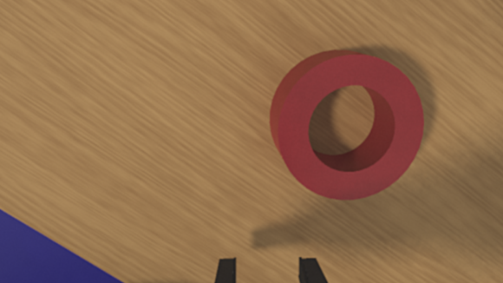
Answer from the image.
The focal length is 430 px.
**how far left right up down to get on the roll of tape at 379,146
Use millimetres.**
43 mm to the right, 44 mm up

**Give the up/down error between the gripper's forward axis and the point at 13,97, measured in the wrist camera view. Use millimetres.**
63 mm up

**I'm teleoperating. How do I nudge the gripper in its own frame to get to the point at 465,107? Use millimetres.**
83 mm to the right, 56 mm up, 24 mm forward

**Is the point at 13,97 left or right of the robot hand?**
Left

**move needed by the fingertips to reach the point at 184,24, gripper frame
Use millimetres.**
31 mm to the left, 90 mm up, 12 mm forward

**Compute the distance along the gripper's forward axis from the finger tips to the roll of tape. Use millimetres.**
8 mm

